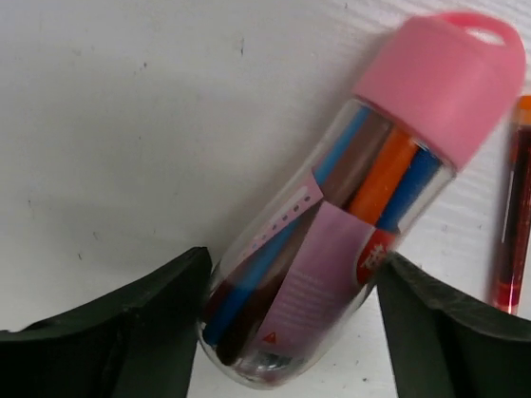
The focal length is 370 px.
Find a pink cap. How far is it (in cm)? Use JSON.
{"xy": [444, 82], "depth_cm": 11.0}
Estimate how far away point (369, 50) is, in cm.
13.0
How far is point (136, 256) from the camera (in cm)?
15.0
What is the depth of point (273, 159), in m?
0.14
